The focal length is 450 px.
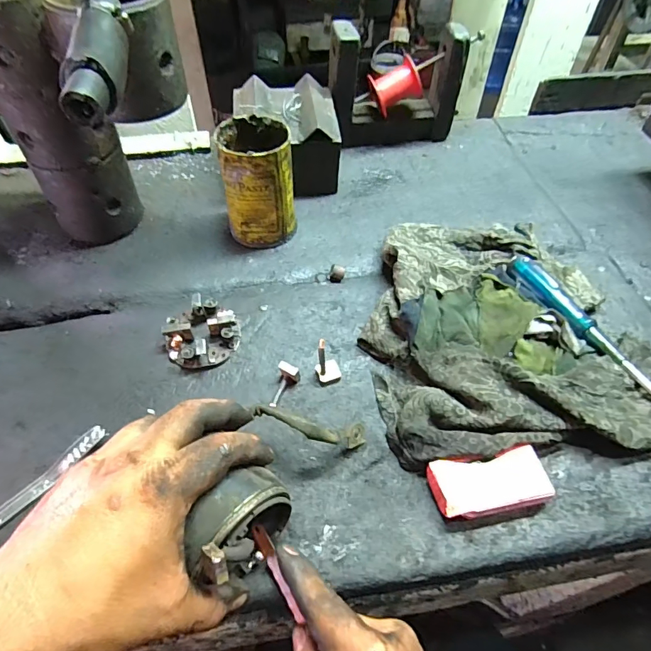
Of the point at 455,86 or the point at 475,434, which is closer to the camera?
the point at 475,434

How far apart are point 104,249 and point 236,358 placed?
21.4 cm

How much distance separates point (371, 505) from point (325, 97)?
0.467m

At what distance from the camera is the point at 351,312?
44.6 cm

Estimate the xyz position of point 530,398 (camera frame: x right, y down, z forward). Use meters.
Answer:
(0.162, 0.058, 0.354)

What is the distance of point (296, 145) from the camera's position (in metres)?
0.493

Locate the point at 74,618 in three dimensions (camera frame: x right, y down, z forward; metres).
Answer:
(-0.115, 0.135, 0.205)

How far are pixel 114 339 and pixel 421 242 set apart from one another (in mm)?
333

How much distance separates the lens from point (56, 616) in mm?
202

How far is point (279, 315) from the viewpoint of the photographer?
0.442m

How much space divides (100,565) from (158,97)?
1.111ft

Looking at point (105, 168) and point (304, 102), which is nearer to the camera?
point (105, 168)

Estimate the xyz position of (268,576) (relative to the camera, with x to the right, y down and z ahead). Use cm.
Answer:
(-3.9, 17.2, 30.6)

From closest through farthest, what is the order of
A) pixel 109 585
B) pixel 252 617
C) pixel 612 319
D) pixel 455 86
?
pixel 109 585 → pixel 252 617 → pixel 612 319 → pixel 455 86

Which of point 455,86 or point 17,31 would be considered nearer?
point 17,31

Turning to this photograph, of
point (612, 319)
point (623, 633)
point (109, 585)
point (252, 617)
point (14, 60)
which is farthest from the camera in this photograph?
point (623, 633)

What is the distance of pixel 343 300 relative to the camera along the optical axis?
17.92 inches

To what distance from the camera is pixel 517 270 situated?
454mm

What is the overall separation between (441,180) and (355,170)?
11.3 centimetres

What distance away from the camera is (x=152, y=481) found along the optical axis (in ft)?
0.781

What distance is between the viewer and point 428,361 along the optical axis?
0.379 meters

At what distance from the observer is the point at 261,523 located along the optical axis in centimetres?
31.1

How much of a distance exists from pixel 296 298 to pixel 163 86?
0.711ft
